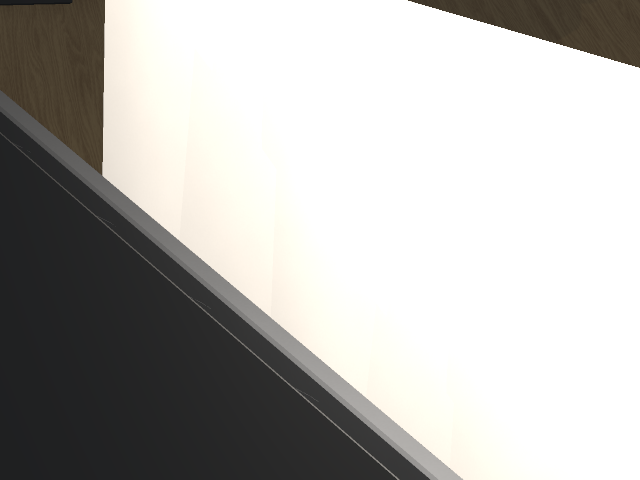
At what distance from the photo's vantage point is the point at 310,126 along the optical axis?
1.160m

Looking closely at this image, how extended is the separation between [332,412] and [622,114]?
265mm

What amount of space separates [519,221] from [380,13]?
3.77 inches

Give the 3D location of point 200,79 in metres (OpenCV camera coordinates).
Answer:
(-0.048, -0.065, 1.191)

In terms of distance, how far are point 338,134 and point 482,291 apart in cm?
8.5

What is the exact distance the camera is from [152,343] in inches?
37.18

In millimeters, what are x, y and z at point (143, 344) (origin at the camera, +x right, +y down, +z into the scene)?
(-57, 34, 951)

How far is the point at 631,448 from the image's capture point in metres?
1.109

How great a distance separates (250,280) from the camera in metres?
1.207

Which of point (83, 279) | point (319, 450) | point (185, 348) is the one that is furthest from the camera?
point (83, 279)

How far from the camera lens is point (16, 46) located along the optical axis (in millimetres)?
4374

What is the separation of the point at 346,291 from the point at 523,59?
0.140 m

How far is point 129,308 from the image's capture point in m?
0.956

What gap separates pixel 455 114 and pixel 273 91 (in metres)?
0.089

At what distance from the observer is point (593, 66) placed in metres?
1.069

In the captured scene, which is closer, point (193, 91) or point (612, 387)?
point (612, 387)

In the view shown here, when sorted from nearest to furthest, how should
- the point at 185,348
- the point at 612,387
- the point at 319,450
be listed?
1. the point at 319,450
2. the point at 185,348
3. the point at 612,387

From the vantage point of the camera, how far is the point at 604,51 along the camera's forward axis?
4.428m

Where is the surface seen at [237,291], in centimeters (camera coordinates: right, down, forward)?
(-2.5, 1.6, 89.8)

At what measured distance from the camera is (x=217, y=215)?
1.207 metres

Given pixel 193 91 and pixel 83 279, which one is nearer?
pixel 83 279

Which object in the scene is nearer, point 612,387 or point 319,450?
point 319,450

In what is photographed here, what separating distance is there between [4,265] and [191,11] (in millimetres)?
179
